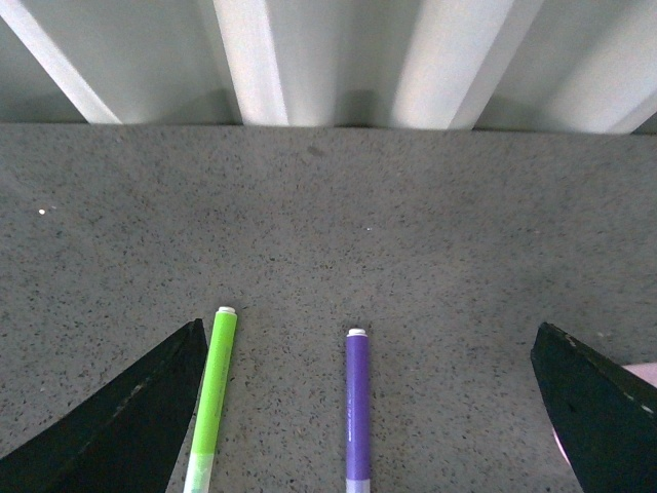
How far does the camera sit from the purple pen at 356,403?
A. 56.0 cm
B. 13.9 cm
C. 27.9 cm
C
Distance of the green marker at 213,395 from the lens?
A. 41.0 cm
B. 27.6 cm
B
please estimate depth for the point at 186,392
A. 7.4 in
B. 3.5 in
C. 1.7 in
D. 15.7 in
B
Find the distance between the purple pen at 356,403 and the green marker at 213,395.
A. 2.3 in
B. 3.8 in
B
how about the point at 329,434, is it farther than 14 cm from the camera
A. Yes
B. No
A
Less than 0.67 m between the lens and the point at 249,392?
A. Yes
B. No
A
